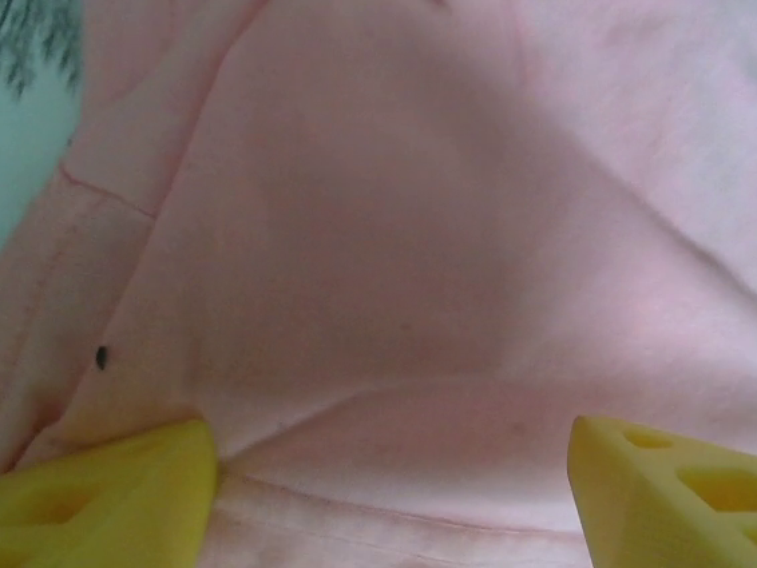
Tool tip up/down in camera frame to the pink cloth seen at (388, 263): Up
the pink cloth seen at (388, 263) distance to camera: 0.11 meters
